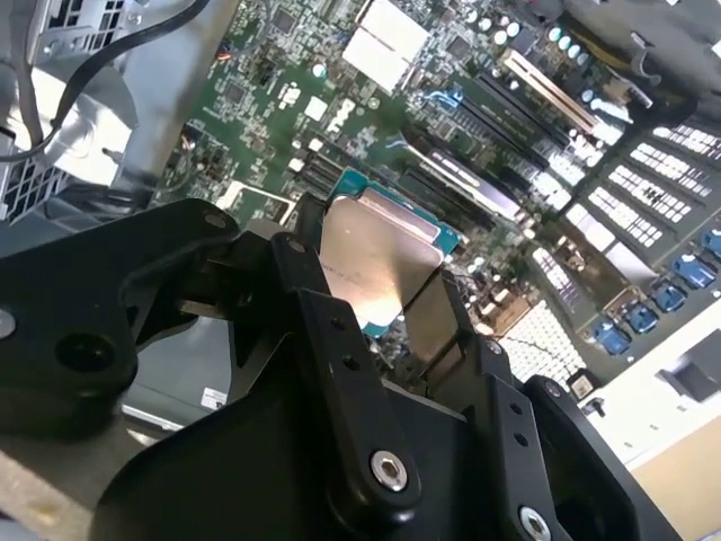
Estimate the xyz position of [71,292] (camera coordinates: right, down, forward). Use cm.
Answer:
(-4.5, 0.4, 6.8)

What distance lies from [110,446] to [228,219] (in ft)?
0.201

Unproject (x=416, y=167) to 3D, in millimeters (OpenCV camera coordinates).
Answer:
(44, -79, 346)

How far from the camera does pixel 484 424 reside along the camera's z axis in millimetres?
87

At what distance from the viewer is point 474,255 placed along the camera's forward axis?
0.387 metres

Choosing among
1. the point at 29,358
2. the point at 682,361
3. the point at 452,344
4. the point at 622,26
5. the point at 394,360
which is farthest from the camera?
the point at 682,361

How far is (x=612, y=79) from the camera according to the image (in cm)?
31.2

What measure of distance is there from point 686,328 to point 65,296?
0.950 ft

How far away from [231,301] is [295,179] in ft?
0.845

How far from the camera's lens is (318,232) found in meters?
0.130

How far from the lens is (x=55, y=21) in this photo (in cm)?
23.1

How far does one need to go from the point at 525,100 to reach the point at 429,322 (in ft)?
0.810

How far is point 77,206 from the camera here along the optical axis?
376 millimetres

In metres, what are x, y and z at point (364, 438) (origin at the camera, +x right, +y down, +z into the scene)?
(0.001, 0.025, 0.065)

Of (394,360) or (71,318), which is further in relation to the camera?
(394,360)

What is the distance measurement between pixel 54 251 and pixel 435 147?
0.229 meters

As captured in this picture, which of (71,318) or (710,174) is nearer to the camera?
(71,318)

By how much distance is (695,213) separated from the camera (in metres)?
0.263

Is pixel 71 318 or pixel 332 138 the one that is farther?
pixel 332 138

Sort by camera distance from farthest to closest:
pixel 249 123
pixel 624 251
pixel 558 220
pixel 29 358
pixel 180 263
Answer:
pixel 558 220, pixel 249 123, pixel 624 251, pixel 180 263, pixel 29 358

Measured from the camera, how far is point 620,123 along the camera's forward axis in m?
0.331

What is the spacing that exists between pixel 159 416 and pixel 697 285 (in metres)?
0.337

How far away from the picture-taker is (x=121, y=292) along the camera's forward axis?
0.240 ft
